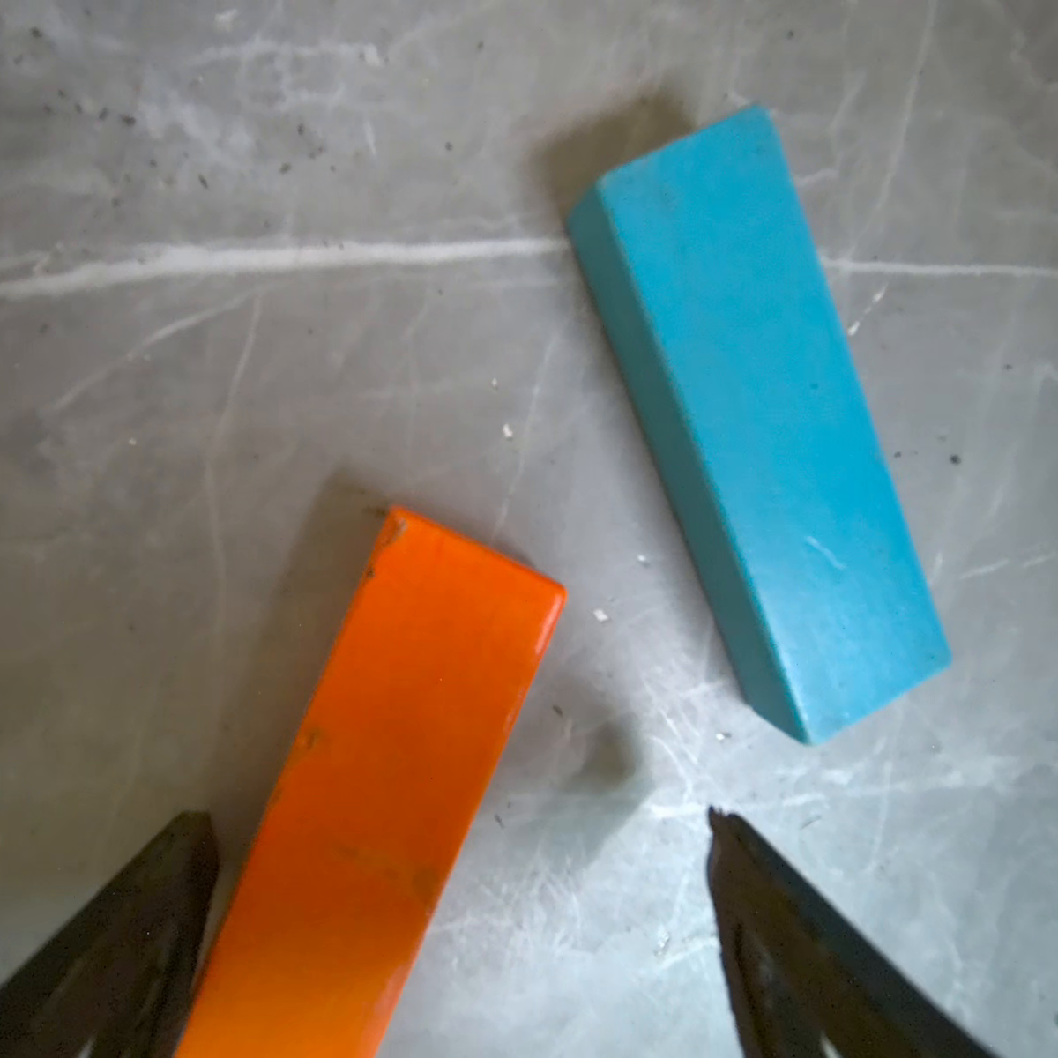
**What is the depth value of the orange block at pixel (387, 779)?**
Somewhere near 86mm.

**wondering how long the blue block at pixel (754, 421) is**
I'd guess 89mm.

**how far is the orange block at pixel (387, 779) from the blue block at pixel (754, 421) in real life**
Somewhere around 75mm.

**Range to the blue block at pixel (754, 421)?**
The camera is 91mm from the blue block at pixel (754, 421).

